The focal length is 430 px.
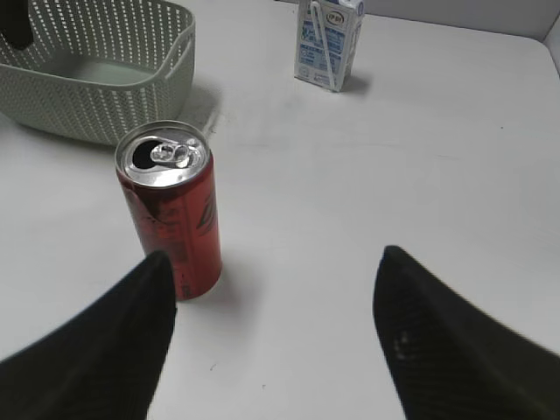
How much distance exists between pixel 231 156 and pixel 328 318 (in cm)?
19.1

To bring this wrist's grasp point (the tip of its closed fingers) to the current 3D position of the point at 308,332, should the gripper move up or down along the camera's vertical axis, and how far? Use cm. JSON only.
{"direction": "down", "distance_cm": 7.9}

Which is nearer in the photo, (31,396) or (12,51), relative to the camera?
(31,396)

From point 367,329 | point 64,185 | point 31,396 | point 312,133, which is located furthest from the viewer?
point 312,133

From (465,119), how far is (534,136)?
0.238 feet

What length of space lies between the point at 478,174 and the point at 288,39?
29.7 centimetres

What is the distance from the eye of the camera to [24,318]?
32.4cm

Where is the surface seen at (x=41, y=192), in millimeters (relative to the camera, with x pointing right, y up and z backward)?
(-222, 1, -400)

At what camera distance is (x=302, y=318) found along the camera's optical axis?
0.33 metres

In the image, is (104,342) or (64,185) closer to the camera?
(104,342)

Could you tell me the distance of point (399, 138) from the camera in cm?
45.8

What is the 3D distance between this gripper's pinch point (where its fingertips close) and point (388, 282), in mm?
31

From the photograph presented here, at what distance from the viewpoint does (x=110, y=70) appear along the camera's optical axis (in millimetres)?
514

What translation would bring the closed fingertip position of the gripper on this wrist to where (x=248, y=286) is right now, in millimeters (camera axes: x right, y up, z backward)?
(-25, -49, -225)

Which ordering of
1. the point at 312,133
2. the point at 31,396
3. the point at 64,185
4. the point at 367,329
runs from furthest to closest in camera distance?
the point at 312,133 → the point at 64,185 → the point at 367,329 → the point at 31,396

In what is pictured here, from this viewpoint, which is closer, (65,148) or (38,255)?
(38,255)

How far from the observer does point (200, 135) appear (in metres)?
0.26

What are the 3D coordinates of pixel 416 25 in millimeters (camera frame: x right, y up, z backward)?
(185, 233, -598)

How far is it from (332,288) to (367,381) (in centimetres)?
7.3

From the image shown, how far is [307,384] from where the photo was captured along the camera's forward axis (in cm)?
30.1

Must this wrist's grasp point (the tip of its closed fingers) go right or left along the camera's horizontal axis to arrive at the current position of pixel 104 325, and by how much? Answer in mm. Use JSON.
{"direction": "left", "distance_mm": 32}

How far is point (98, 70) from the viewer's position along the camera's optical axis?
1.682 ft

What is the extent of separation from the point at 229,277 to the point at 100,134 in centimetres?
19.7

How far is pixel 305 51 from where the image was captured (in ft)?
1.56

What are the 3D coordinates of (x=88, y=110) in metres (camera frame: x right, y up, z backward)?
(-0.176, 0.076, -0.394)

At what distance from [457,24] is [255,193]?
409 mm

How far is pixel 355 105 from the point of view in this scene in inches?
19.27
